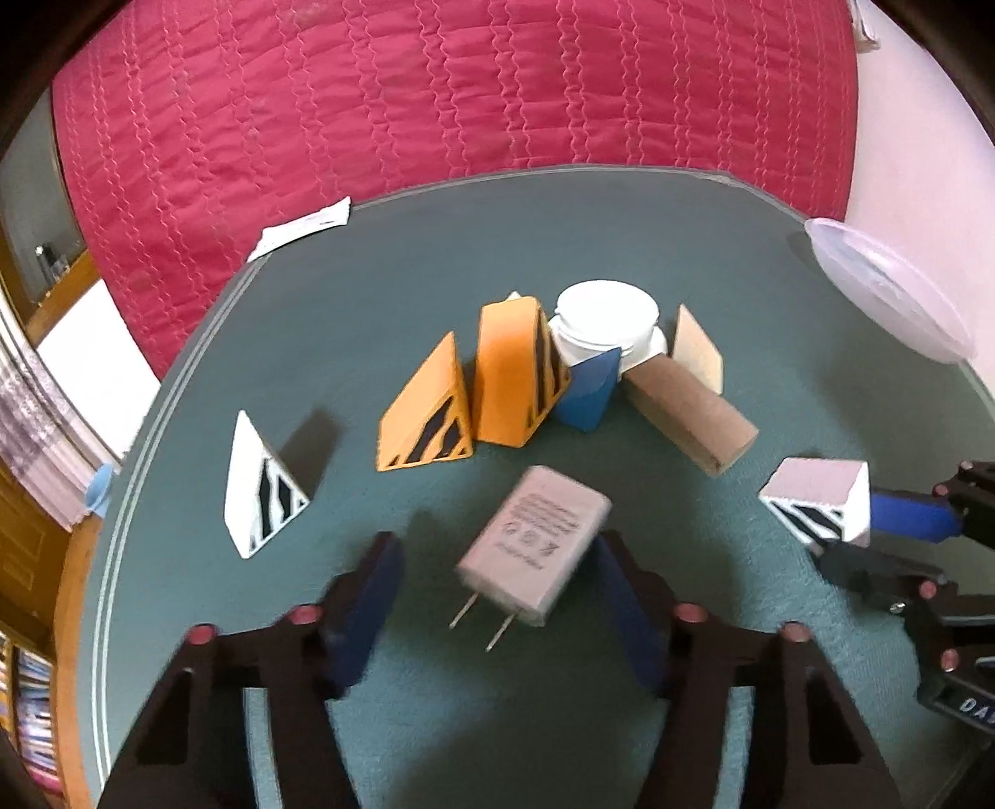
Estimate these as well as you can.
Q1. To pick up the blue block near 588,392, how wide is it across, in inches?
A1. 0.7 in

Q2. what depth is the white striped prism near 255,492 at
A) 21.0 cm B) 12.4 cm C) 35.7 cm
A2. B

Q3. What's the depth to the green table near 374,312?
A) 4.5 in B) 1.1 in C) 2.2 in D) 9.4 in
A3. D

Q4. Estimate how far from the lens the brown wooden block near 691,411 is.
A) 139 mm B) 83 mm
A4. A

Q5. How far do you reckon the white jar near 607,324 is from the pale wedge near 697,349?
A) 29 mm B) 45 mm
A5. B

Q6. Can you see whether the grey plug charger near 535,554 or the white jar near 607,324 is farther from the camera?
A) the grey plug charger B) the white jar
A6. B

